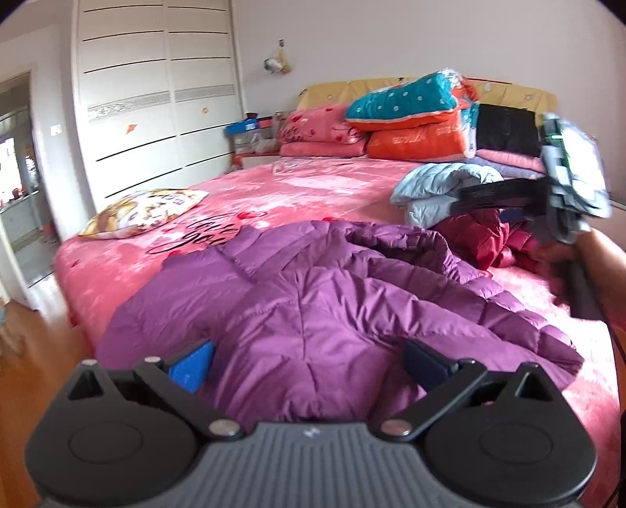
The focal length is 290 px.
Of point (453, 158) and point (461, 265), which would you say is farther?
point (453, 158)

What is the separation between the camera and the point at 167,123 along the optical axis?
75.15 inches

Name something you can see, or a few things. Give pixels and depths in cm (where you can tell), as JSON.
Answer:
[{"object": "pink bed", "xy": [305, 188], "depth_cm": 98.0}, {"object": "purple jacket", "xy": [313, 305]}]

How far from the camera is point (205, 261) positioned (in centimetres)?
46.1

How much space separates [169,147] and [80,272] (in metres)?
1.823

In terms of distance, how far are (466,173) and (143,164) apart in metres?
2.213

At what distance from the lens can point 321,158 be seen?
1.604 m

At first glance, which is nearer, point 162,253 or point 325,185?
point 162,253

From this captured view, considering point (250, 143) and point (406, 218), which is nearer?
point (406, 218)

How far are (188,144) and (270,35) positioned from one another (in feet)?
3.886

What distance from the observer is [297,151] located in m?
1.725

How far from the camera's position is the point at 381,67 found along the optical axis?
5.183ft

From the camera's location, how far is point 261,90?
2.182m

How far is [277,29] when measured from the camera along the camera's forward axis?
178.0 centimetres

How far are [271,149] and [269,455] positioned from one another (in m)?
2.322

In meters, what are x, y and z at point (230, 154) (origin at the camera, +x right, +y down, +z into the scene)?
(-0.741, -1.094, 2.475)

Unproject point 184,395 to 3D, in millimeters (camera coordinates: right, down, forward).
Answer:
(-36, 35, 72)

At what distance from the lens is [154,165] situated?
1.953m
